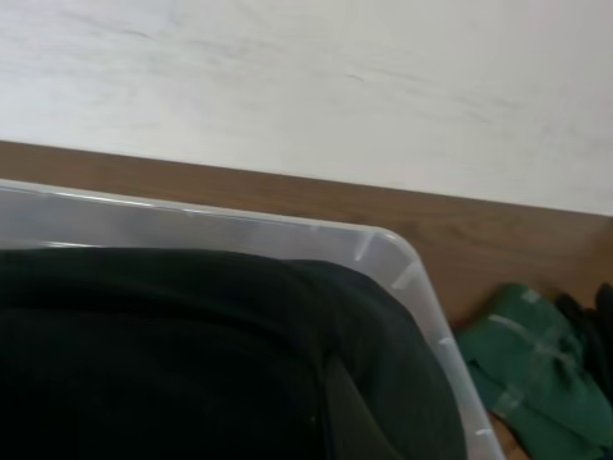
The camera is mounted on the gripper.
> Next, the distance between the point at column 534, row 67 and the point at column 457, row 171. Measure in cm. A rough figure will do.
15
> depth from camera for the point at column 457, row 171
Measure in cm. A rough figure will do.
58
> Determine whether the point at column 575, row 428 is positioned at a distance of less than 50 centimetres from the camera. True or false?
true
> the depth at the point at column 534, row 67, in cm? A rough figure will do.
49
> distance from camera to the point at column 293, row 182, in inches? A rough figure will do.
20
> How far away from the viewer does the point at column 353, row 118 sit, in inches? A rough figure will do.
19
